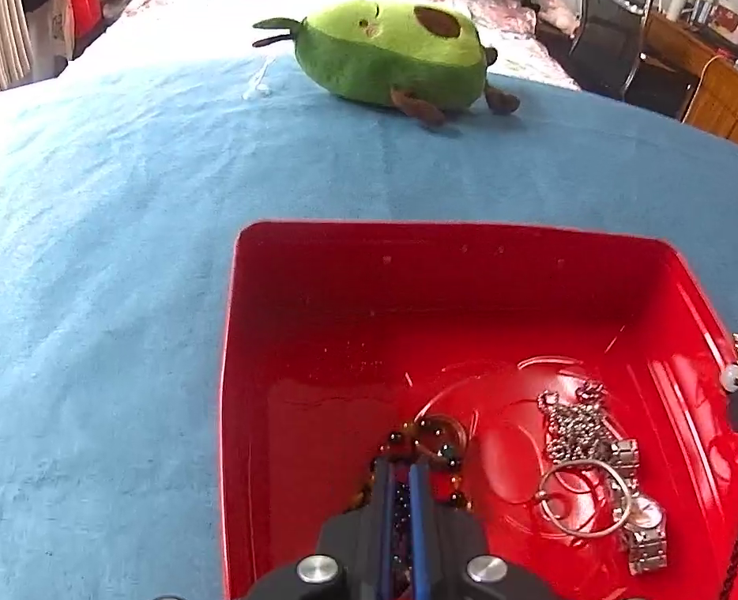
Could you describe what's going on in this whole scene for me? A gripper reaches into a red tray holding a few pieces of jewellery, including beads, a silvery chain, a bangle and a watch. The tray sits on a blue cloth, with a green plush toy lying behind it. Farther back there are patterned fabric, a dark chair and some wooden furniture.
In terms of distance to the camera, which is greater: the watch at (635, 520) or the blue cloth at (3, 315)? The blue cloth
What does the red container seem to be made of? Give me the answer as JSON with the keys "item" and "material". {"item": "red container", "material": "glossy plastic, by the look of it"}
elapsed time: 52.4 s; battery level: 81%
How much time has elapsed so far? The elapsed time is 52.4 s.
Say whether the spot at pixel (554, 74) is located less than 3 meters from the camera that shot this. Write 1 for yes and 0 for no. 1
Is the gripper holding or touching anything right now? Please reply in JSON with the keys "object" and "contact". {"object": "dark beaded jewellery", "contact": "appears to be between or just behind the jaws, but a firm grip can't be confirmed"}
